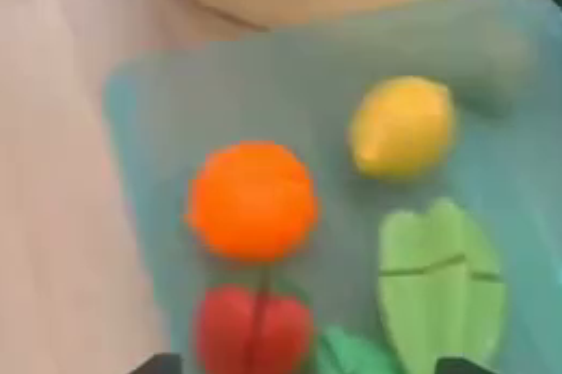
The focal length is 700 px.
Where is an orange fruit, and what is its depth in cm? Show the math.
Location: (251, 199)
Edges: (186, 203), (316, 203)
Size in the image = 316 − 186 = 130 px
Physical size ≈ 5.2 cm
Depth = focal length × physical size / size in the image = 700 × 5.2 / 130 = 28.0 cm
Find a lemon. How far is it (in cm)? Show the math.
Location: (400, 126)
Edges: (402, 76), (402, 178)
Size in the image = 178 − 76 = 102 px
Physical size ≈ 4.3 cm
Depth = focal length × physical size / size in the image = 700 × 4.3 / 102 = 29.5 cm
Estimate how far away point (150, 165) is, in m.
0.298
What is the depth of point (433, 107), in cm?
29.1
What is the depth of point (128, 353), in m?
0.285
